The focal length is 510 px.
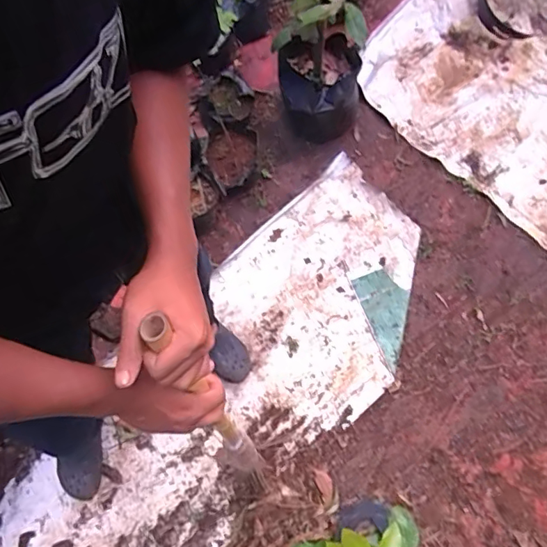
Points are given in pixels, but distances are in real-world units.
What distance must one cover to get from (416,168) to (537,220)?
0.387m

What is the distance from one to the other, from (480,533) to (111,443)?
3.173 feet

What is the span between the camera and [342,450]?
1340 mm

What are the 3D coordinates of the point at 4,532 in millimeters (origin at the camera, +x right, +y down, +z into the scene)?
(-692, 666, 1304)

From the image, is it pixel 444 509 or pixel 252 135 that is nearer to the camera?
pixel 444 509

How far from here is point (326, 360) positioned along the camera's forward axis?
1.401 meters

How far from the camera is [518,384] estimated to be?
137.3 centimetres

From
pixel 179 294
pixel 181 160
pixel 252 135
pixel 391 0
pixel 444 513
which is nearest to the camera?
pixel 179 294

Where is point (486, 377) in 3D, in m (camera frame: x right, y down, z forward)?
(0.581, 0.285, 1.386)

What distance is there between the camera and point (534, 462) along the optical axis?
132.0cm

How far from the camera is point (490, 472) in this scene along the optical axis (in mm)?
1299

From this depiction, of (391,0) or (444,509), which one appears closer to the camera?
(444,509)

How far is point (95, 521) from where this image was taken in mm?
1317

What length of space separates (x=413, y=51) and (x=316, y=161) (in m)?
0.490

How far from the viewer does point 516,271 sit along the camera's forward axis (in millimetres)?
1471

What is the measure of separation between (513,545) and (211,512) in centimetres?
76.5

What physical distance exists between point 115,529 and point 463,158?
4.744 ft

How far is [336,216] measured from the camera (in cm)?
150.4

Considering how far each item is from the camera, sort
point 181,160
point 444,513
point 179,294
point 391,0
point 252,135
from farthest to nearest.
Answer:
point 391,0 > point 252,135 > point 444,513 > point 181,160 > point 179,294

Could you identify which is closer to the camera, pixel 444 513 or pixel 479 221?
pixel 444 513

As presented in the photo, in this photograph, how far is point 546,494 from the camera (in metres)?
1.302

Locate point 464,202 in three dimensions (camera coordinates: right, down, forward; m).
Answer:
(0.572, -0.211, 1.516)

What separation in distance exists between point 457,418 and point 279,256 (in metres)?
0.657
